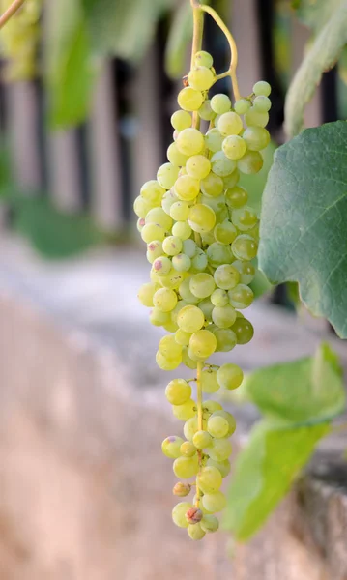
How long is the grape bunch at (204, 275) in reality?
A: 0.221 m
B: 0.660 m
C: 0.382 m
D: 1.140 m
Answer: A
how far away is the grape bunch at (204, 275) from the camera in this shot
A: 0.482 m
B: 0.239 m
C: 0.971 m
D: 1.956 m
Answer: A
